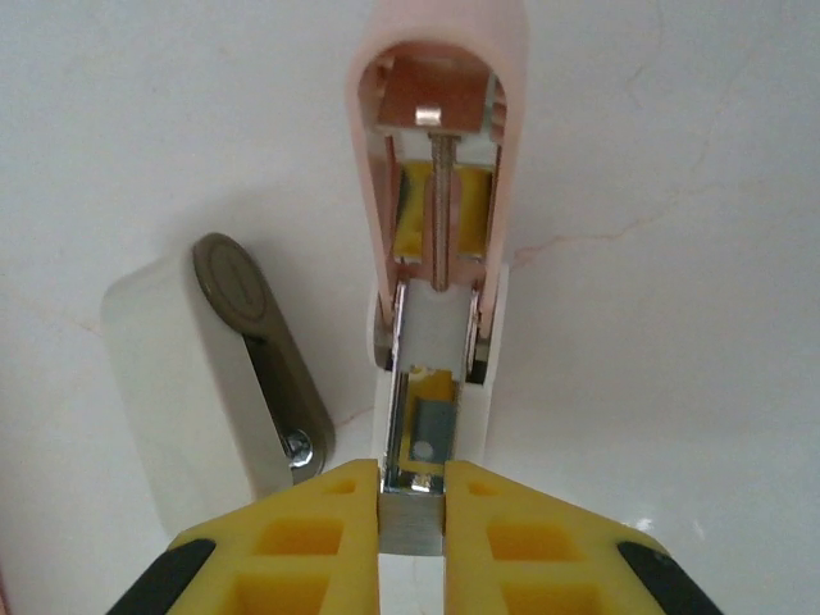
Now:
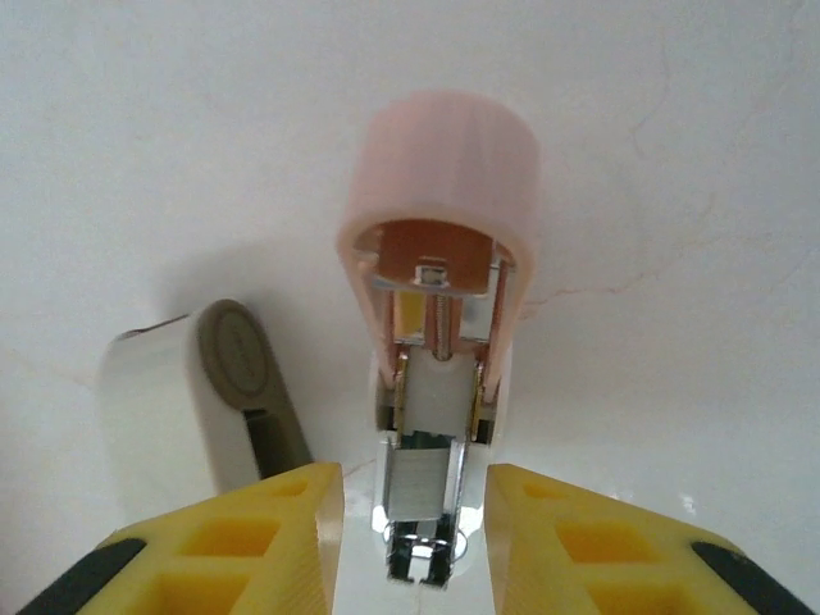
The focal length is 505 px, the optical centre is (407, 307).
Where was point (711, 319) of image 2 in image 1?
[706, 266]
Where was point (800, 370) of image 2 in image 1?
[793, 318]
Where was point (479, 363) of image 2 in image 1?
[476, 292]
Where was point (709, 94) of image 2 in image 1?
[702, 45]
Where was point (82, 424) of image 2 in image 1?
[88, 371]
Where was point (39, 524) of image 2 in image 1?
[41, 472]
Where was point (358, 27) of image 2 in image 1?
out of view
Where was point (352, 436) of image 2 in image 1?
[351, 383]
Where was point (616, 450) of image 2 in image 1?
[612, 398]
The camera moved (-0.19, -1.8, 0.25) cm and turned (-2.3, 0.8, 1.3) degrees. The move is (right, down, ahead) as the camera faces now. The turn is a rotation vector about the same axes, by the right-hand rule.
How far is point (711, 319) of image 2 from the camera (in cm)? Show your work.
In image 1: (706, 266)
Lens distortion: small
Corrected for the turn = (706, 266) rotated by (2.3, -0.8, -1.3) degrees = (697, 239)
Parallax in y = 239 - 319 = -80 px
Pixels from centre = 239 - 307 = -68 px
Depth = (focal length * move down - pixels from centre * move ahead) / parallax = (505 * (-1.8) - (-68) * 0.25) / (-80) = (-909 - (-17)) / (-80) = -892 / (-80) = 11.2 cm
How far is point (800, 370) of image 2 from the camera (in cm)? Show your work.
In image 1: (793, 318)
Lens distortion: small
Corrected for the turn = (793, 318) rotated by (2.3, -0.8, -1.3) degrees = (782, 289)
Parallax in y = 289 - 370 = -81 px
Pixels from centre = 289 - 307 = -18 px
Depth = (focal length * move down - pixels from centre * move ahead) / parallax = (505 * (-1.8) - (-18) * 0.25) / (-81) = (-909 - (-4.5)) / (-81) = -904.5 / (-81) = 11.2 cm
